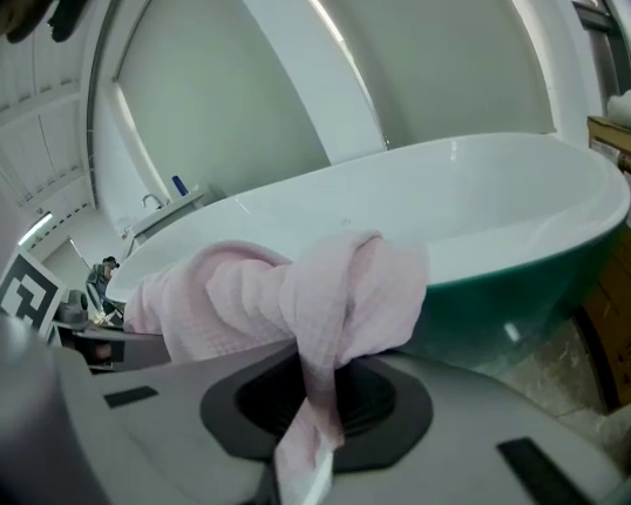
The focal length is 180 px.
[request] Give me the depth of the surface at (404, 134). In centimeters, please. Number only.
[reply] 60.1
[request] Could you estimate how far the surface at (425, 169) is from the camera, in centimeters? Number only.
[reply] 48.4
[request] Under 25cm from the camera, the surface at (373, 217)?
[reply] No.
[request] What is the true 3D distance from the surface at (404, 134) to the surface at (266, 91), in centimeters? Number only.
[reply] 65.5
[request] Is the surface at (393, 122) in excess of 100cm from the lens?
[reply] No.
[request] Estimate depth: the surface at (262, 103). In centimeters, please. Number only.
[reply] 69.5
